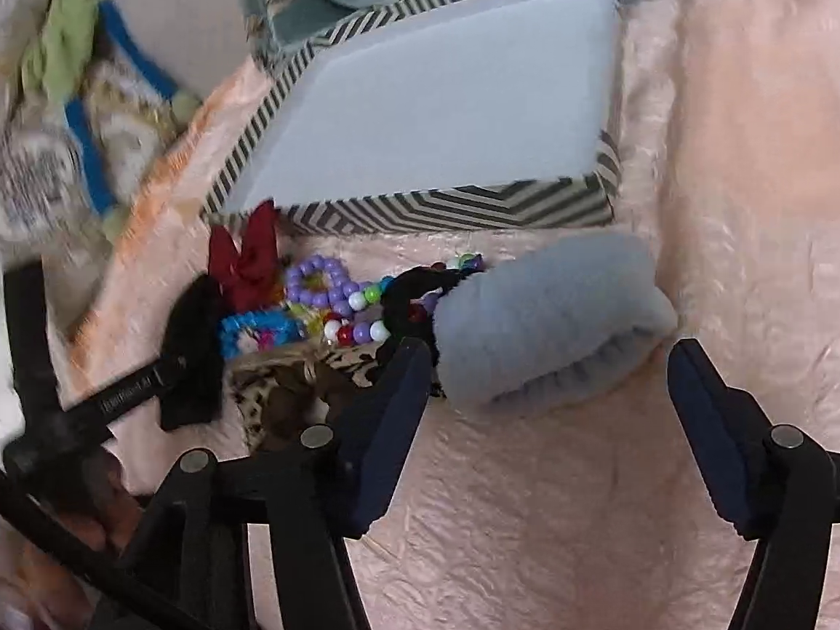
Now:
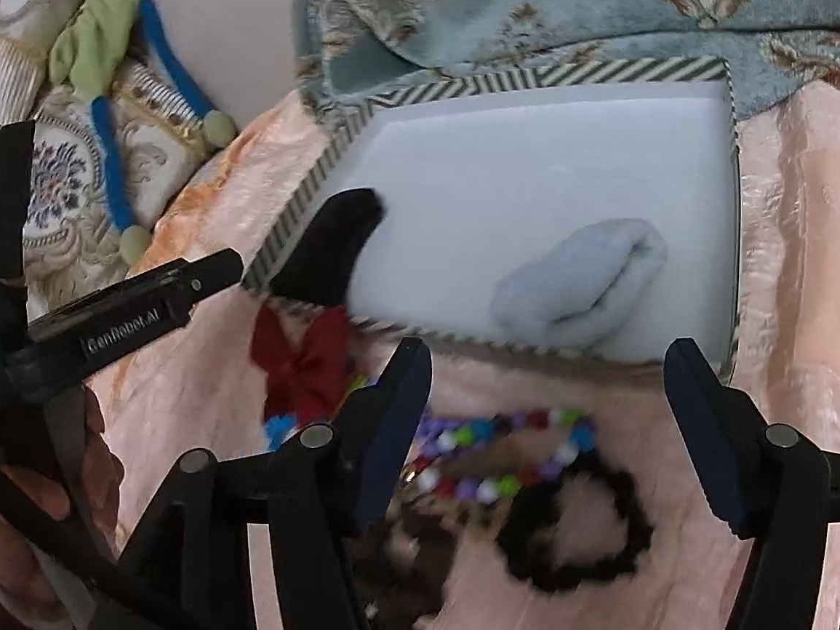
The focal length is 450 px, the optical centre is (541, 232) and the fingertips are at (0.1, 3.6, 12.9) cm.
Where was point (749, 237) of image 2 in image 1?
[641, 89]
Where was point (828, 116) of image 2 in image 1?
out of view
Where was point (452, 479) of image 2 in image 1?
[351, 325]
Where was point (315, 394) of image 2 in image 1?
[251, 281]
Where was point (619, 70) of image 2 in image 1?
out of view
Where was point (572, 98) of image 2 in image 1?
[485, 6]
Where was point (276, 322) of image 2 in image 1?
[226, 235]
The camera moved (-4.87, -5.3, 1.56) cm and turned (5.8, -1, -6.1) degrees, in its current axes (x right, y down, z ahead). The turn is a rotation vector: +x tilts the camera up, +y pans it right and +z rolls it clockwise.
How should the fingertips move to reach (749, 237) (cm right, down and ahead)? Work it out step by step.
In image 1: (641, 89)
Lens distortion: too large to triangulate
Depth by eye ≈ 23.4 cm
Right of the camera ≈ 11.7 cm
Down from the camera ≈ 0.3 cm
Offset = (right, down, depth) − fingertips = (11.7, 0.3, 23.4) − (0.1, 3.6, 12.9) = (11.6, -3.3, 10.5) cm
Is that point where the fingertips would close? no
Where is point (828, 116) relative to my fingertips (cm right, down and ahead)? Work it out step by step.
In image 1: out of view, so can't triangulate
Depth by eye ≈ 24.6 cm
Right of the camera ≈ 19.0 cm
Down from the camera ≈ -7.7 cm
Offset = (right, down, depth) − fingertips = (19.0, -7.7, 24.6) − (0.1, 3.6, 12.9) = (18.9, -11.3, 11.7) cm
Is that point where the fingertips would close? no
